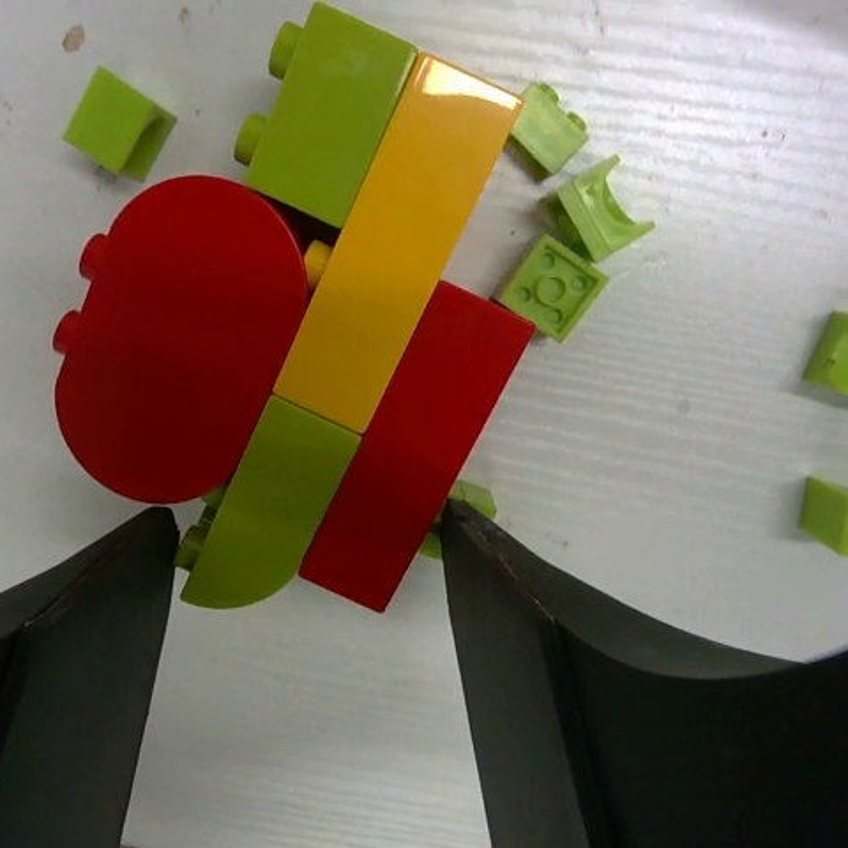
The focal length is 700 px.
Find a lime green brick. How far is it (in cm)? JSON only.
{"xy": [119, 124], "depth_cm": 13.5}
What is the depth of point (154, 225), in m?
0.123
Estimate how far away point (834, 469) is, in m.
0.155
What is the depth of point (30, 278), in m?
0.160
